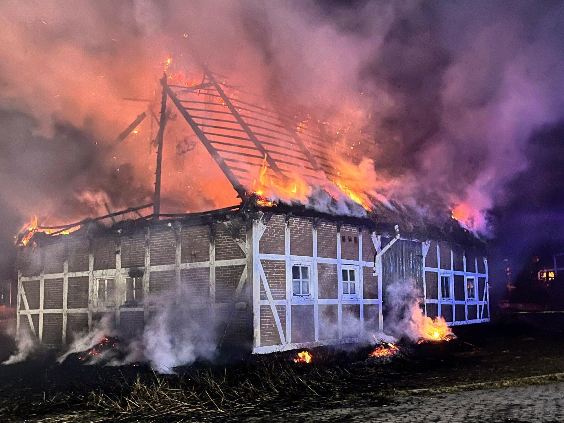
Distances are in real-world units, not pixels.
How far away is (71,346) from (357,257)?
7.79 meters

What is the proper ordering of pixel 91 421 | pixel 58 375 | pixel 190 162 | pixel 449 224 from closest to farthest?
1. pixel 91 421
2. pixel 58 375
3. pixel 190 162
4. pixel 449 224

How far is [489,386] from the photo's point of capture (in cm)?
716

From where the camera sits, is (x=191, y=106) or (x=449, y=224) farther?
(x=449, y=224)

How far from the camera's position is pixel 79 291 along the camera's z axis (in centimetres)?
1410

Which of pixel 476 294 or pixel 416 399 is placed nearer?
pixel 416 399

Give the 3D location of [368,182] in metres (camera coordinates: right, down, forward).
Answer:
(2.65, -0.90, 15.37)

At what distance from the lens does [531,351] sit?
33.2 feet

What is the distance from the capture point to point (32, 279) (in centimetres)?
1542

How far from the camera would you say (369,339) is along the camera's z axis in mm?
12640

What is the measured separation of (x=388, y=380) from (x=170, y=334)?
17.9ft

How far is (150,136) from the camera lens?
46.0 ft

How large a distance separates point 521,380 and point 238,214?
6.08 m

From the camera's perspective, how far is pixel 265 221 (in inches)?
425

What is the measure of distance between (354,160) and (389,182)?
4.84 feet

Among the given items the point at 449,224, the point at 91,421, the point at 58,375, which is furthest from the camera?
the point at 449,224

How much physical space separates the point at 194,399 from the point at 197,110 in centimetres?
831

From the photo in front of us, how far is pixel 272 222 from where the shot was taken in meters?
11.1

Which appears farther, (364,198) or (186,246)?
(364,198)

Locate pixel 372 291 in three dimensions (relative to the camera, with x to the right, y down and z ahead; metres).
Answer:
(2.38, 2.10, 13.22)

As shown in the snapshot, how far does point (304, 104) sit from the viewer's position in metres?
16.7

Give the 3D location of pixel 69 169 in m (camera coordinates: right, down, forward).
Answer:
(-6.77, -1.33, 16.15)

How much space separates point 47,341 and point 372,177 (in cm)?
1078
